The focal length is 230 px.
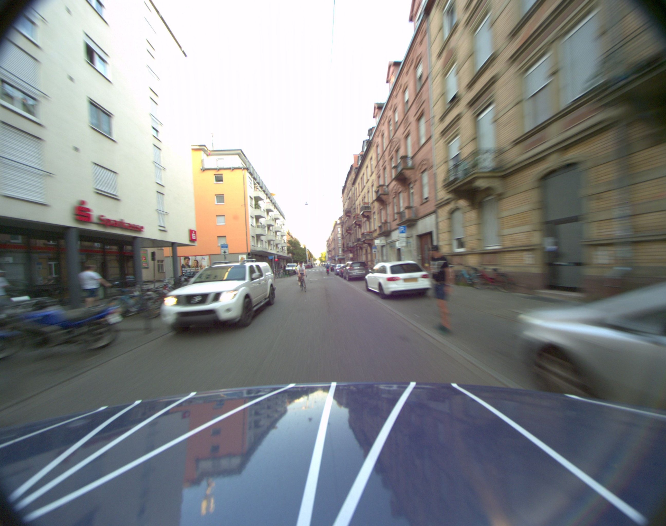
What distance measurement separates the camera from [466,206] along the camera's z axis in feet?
35.5

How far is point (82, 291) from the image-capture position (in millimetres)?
8771

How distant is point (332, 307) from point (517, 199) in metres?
7.45

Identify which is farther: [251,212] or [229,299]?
[251,212]

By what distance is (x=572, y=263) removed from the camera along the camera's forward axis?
7.25 m

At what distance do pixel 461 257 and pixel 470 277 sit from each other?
1255mm

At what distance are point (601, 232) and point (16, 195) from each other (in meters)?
16.7

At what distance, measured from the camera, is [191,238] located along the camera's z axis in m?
17.4

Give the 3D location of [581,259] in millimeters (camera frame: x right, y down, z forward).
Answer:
(7807, -202, 7398)

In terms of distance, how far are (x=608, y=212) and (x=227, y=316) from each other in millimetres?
9284

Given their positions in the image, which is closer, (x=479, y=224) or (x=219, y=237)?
(x=479, y=224)

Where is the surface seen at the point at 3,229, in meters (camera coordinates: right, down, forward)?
(-11.71, -1.25, 8.27)

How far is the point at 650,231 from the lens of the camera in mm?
4876

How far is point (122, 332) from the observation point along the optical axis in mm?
6531

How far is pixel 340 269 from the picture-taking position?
83.2 ft

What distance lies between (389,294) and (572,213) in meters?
6.01

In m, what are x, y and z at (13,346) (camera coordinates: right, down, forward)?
(-5.81, 1.46, 4.23)

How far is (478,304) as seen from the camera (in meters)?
7.46

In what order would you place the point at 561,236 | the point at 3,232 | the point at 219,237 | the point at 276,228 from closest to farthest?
the point at 561,236 < the point at 3,232 < the point at 219,237 < the point at 276,228

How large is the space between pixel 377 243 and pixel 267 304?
1702 centimetres

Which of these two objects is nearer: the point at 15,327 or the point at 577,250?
the point at 15,327

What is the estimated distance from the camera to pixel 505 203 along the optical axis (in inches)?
339

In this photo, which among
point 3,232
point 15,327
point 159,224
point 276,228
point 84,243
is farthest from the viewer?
point 276,228
